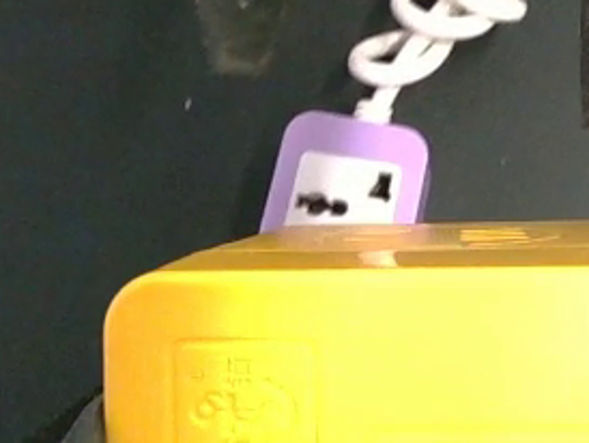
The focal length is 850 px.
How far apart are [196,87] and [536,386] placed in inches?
10.47

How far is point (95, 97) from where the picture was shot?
1.077 feet

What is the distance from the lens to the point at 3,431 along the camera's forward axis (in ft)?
1.00

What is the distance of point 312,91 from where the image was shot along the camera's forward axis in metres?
0.32

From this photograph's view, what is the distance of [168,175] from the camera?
0.32 m

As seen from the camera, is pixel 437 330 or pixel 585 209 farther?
pixel 585 209

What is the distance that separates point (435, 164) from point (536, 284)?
235 mm

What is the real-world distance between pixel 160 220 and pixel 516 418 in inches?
9.87

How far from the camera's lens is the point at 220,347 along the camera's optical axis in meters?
0.08

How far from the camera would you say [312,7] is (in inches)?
12.74

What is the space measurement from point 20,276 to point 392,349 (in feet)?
0.86

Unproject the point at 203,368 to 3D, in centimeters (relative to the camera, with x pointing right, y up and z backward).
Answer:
(-0.8, -1.3, -7.8)

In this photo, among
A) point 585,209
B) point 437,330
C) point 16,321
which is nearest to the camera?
point 437,330

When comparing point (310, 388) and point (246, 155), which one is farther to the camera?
point (246, 155)

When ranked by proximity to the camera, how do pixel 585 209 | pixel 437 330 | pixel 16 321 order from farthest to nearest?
pixel 16 321 > pixel 585 209 > pixel 437 330

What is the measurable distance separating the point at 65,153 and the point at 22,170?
0.053ft

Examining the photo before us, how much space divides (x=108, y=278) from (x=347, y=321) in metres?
0.25

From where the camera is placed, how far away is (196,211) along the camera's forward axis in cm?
31.2

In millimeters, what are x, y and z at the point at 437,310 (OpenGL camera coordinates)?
(12, -8, -73)

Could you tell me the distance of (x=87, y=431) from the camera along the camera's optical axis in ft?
0.27

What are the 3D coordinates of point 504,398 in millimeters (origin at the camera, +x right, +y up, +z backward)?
(18, -15, -72)

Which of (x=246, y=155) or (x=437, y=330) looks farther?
(x=246, y=155)

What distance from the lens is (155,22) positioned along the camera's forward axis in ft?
1.09
